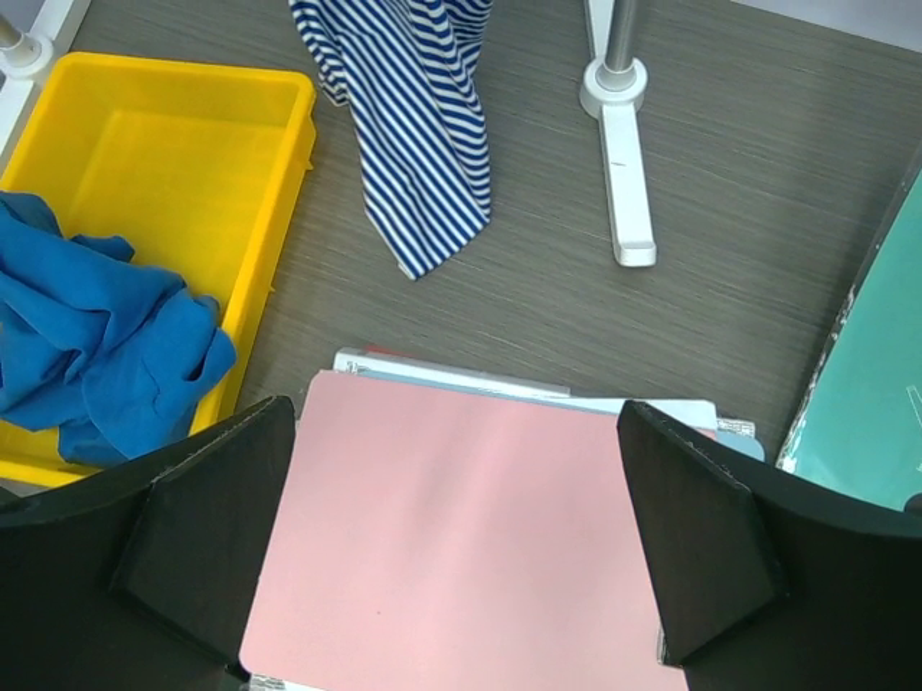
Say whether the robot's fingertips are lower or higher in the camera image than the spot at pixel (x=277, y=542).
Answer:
higher
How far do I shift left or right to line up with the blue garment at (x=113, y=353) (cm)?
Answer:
left 26.2 cm
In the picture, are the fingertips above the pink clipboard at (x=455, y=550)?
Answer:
yes
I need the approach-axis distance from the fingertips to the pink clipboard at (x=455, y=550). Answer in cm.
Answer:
6.2 cm
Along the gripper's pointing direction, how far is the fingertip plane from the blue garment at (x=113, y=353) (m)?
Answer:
0.182 m
